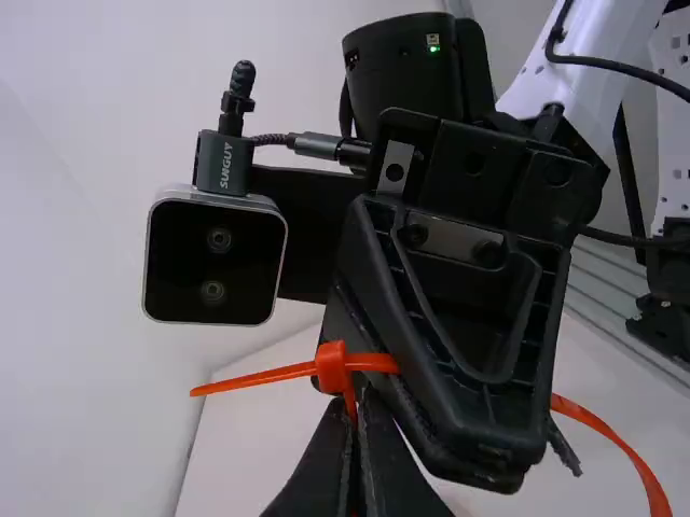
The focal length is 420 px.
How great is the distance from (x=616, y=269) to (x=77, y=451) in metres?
0.792

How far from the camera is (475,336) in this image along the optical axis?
12.1 centimetres

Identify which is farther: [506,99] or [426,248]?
[506,99]

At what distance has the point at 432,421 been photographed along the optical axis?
0.069 meters

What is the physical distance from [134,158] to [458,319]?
0.836m

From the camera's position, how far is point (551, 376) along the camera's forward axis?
0.081m

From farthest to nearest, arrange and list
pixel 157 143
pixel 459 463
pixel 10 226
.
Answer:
pixel 157 143
pixel 10 226
pixel 459 463

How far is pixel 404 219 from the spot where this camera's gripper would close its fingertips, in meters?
0.054

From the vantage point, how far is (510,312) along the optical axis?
118 millimetres

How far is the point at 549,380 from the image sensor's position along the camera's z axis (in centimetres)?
7.9

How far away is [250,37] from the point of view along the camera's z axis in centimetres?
75.8

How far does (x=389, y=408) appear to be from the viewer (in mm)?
83

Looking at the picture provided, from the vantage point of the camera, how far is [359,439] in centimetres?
7.5

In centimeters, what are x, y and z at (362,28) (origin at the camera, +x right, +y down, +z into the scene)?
(0.4, -10.8, 19.3)

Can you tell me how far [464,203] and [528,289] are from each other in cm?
4.0

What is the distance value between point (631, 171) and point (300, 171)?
657 mm

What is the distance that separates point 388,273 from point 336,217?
0.063 meters

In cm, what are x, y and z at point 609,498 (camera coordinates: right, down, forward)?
(24.5, 22.6, 39.9)

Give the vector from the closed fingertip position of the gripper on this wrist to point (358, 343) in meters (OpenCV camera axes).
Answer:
(0.001, -0.014, 0.013)

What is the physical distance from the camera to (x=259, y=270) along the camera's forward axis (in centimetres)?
14.0

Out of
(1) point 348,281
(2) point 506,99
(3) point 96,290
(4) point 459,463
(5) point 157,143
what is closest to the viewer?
(4) point 459,463

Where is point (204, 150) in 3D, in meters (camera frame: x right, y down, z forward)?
(-0.048, -0.036, 0.134)

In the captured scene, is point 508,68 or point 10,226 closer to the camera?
point 10,226

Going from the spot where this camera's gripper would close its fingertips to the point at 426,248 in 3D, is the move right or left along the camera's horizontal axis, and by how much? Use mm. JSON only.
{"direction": "right", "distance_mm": 21}

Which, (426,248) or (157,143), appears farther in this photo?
(157,143)

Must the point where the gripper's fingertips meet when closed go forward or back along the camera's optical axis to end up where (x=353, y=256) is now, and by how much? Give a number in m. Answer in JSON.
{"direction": "forward", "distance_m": 0.022}
